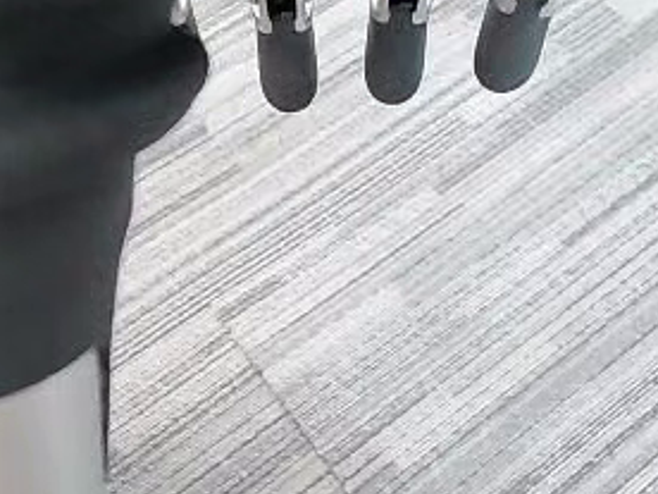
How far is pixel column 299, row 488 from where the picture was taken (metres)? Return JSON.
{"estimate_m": 0.555}
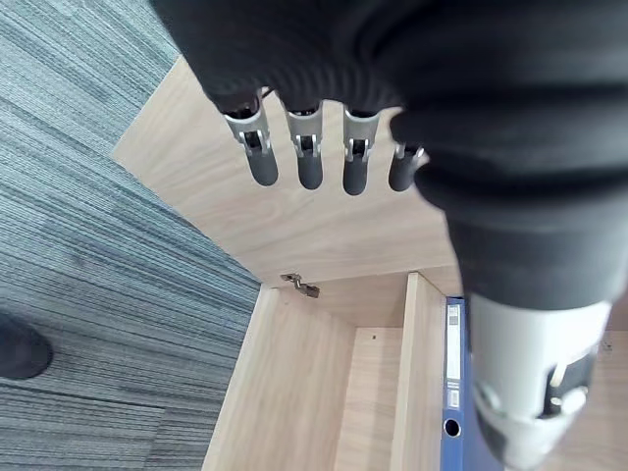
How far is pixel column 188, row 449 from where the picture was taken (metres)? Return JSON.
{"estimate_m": 0.650}
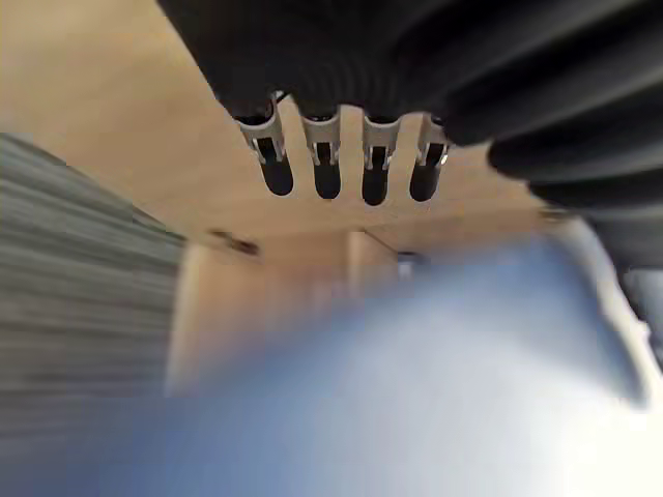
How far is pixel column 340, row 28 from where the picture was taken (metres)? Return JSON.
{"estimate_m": 0.058}
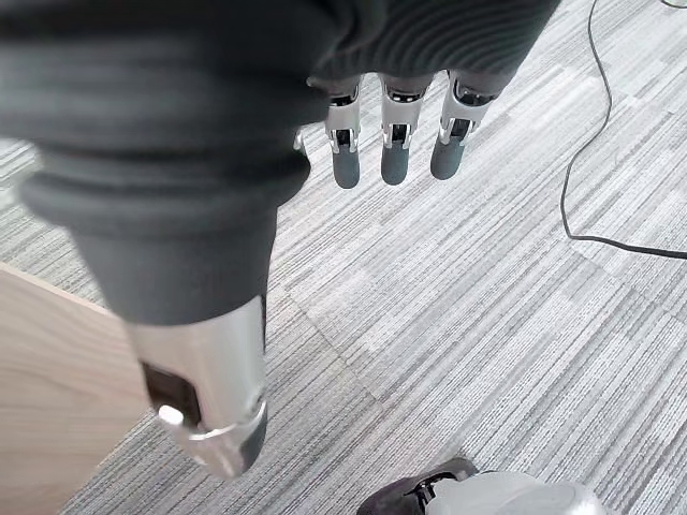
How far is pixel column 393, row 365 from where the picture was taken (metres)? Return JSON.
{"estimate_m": 0.548}
